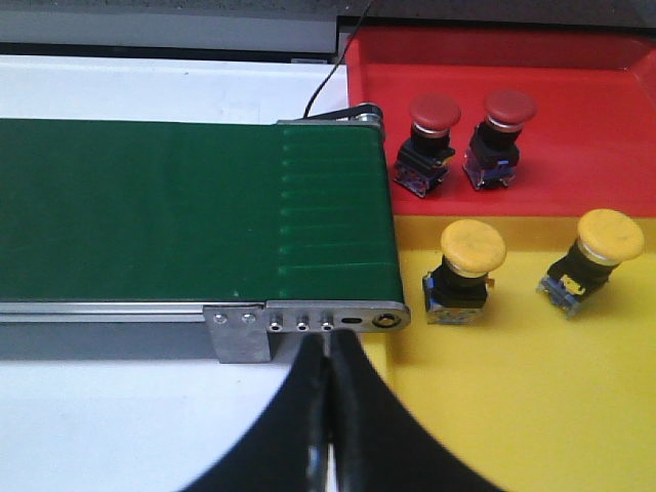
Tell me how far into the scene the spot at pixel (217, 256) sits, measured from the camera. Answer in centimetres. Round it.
29 centimetres.

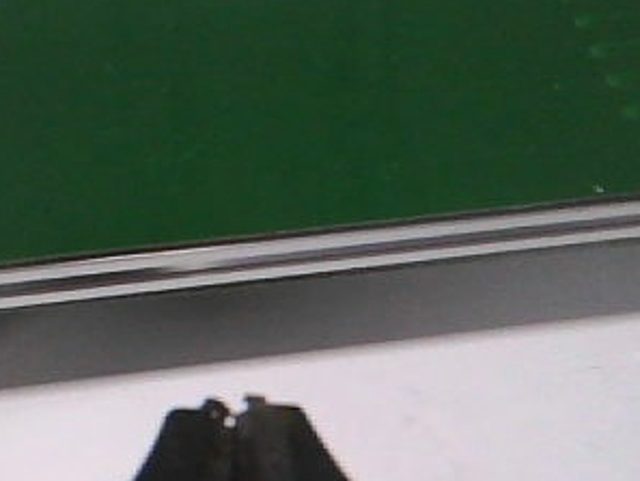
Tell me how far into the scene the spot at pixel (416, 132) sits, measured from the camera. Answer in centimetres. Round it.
35 centimetres.

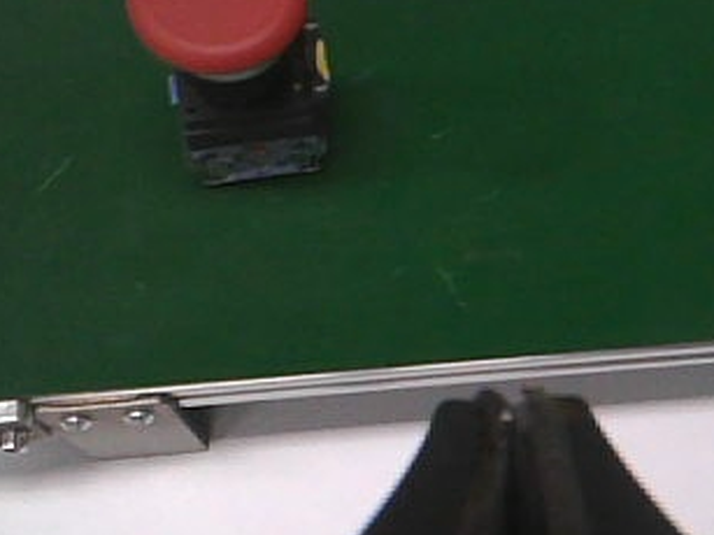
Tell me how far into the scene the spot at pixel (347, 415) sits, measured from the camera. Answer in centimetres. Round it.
37 centimetres.

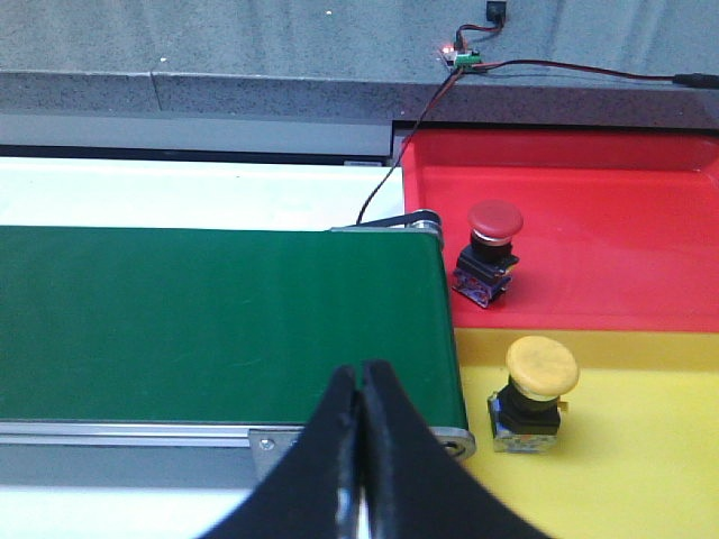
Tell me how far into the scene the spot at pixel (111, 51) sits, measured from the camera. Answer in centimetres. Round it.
53 centimetres.

